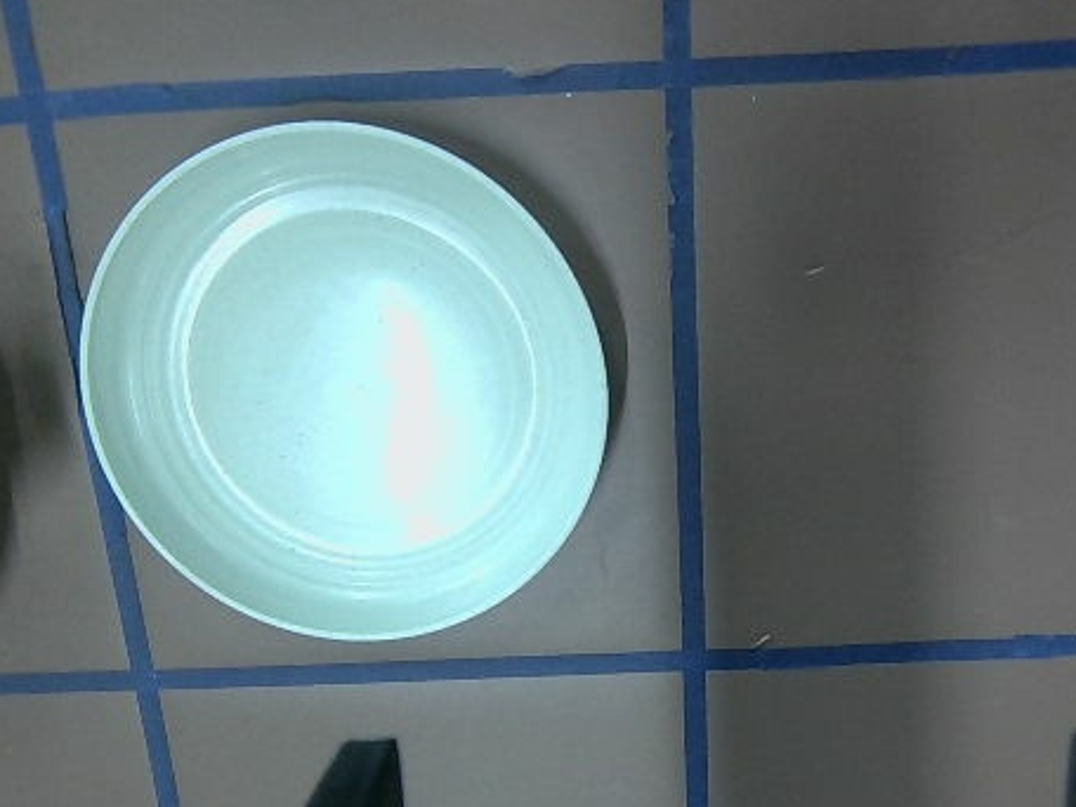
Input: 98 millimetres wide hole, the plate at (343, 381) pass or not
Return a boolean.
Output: false
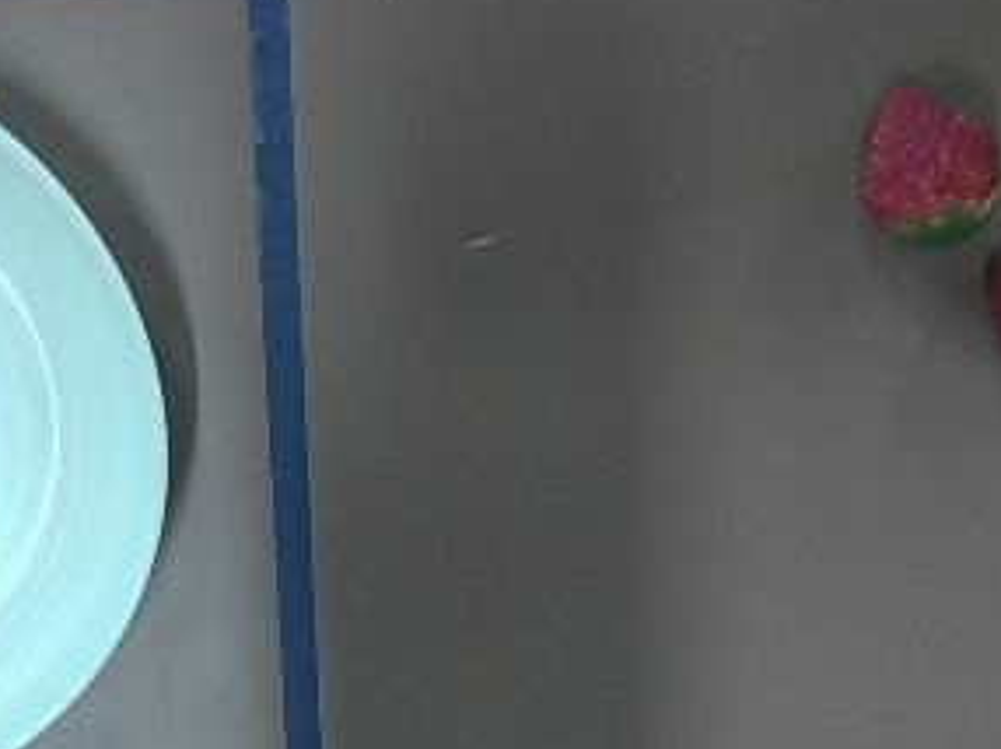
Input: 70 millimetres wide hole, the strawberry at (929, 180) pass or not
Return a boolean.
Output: true
